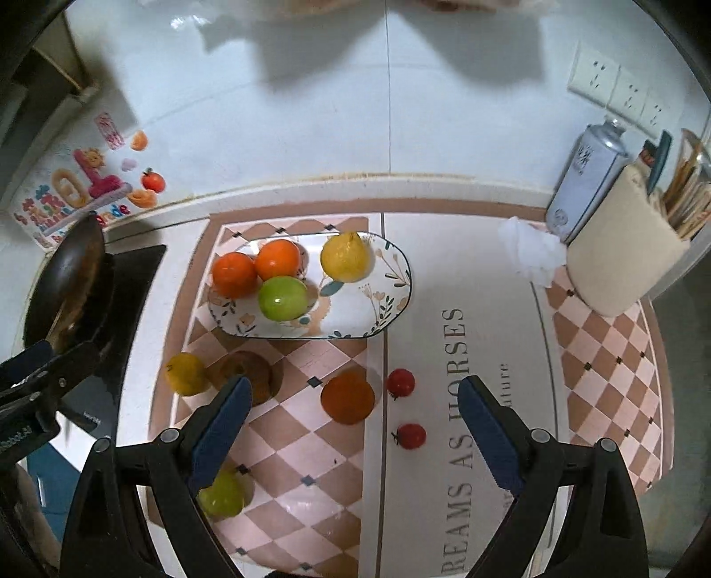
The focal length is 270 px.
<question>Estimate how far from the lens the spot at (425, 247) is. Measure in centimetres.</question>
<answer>38.8 cm</answer>
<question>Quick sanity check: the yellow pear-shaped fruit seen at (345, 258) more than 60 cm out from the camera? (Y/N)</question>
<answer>N</answer>
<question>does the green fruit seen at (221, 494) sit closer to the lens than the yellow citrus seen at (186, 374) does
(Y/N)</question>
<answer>Y</answer>
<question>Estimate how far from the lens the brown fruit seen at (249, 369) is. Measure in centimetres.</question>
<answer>27.1 cm</answer>
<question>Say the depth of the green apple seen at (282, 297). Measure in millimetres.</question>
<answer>304 mm</answer>
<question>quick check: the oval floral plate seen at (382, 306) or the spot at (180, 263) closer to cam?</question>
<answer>the oval floral plate seen at (382, 306)</answer>
